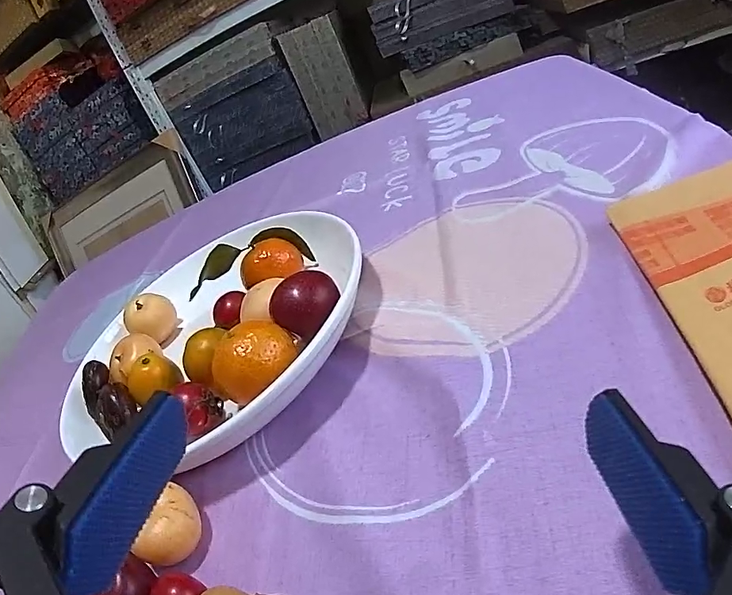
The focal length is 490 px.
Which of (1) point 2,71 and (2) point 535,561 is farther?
(1) point 2,71

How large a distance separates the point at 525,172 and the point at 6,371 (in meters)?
0.718

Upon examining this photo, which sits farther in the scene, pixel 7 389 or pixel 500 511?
pixel 7 389

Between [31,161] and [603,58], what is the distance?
6.364 ft

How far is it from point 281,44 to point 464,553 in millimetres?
1363

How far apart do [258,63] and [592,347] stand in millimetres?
1311

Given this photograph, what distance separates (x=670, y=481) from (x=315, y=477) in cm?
18.0

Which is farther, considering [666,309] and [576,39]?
[576,39]

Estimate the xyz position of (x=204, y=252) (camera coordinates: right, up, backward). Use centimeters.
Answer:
(-14.9, 3.9, -42.9)

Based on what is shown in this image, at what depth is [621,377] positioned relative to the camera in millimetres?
189

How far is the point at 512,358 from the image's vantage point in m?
0.227

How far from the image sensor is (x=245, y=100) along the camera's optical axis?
130.9 centimetres

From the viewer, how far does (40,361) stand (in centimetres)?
52.8

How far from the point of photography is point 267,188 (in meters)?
0.632

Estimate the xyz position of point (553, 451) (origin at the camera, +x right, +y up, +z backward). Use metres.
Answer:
(0.075, -0.063, -0.179)

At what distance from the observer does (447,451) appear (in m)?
0.204

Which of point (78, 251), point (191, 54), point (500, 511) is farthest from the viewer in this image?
point (78, 251)

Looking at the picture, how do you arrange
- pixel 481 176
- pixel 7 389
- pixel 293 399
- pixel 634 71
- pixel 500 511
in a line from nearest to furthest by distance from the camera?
pixel 500 511 < pixel 293 399 < pixel 481 176 < pixel 7 389 < pixel 634 71

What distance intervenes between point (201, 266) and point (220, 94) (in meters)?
1.075

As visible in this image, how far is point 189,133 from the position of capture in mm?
1368

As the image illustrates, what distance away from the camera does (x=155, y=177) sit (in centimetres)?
133.6

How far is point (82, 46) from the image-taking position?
1.528m

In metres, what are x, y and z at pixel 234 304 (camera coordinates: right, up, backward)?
(-0.090, -0.005, -0.325)
